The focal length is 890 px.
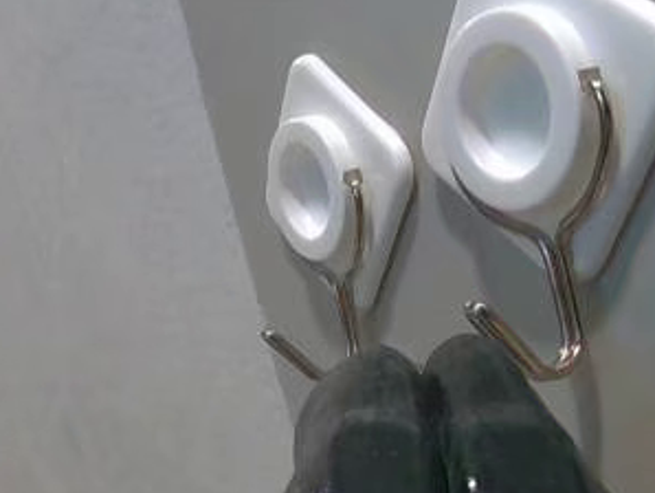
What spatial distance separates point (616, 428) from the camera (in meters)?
0.125

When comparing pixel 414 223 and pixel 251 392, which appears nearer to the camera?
pixel 414 223

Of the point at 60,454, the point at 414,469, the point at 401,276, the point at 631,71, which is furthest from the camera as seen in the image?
the point at 60,454

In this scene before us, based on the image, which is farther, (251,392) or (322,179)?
(251,392)

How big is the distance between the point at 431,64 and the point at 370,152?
0.081ft

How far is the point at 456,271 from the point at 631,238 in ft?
0.129

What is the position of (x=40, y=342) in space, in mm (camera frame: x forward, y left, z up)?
(449, 144, -49)

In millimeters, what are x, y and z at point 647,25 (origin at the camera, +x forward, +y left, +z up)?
(108, -38, 26)

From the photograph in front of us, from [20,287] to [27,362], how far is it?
0.054m

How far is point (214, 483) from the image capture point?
0.290 meters

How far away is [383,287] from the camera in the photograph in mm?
174

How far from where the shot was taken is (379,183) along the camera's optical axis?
0.541 ft

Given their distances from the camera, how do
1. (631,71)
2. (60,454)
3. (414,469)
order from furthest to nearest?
(60,454) → (631,71) → (414,469)

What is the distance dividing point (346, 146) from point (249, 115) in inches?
1.85

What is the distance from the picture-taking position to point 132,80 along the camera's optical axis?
0.273 meters

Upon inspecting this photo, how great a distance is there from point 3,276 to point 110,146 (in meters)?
0.207

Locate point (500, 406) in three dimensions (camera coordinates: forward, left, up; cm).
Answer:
(7.8, -1.5, -1.4)

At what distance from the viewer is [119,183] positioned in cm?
30.4

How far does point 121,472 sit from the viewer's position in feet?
1.266

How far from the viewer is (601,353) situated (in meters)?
0.125

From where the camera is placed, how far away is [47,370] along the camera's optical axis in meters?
0.452

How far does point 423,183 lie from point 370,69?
0.91 inches

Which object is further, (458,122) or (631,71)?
(458,122)
